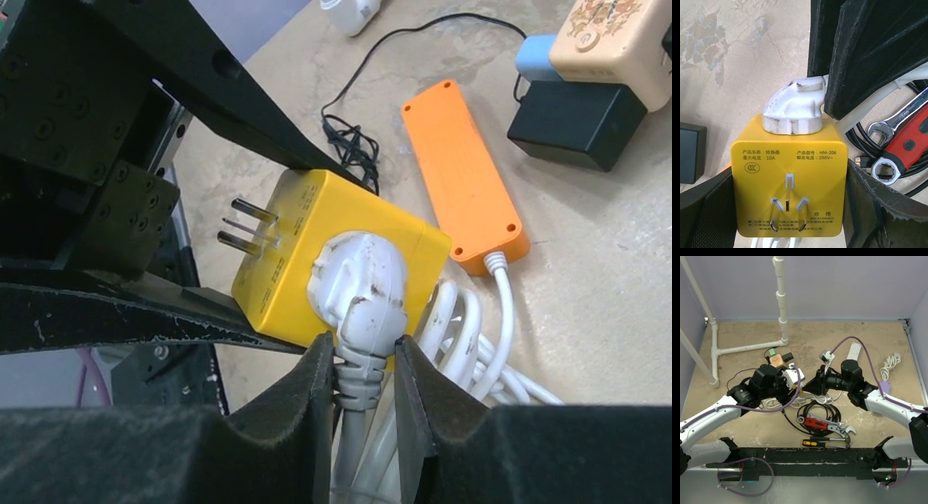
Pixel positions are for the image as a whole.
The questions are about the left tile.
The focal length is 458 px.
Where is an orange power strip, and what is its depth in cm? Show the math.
Location: (464, 183)
Endpoints: (428, 193), (494, 163)
Apparent span = √((494 − 428)² + (193 − 163)²) = 72 px
Actual span ≈ 5.1 cm
Depth = focal length × actual span / apparent span = 458 × 5.1 / 72 = 32.4 cm
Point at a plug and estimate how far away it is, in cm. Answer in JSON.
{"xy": [359, 278], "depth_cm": 14.0}
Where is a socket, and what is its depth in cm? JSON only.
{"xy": [291, 242], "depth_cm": 15.3}
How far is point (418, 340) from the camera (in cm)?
17.0
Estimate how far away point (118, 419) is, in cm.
3.4
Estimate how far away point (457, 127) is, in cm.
34.6
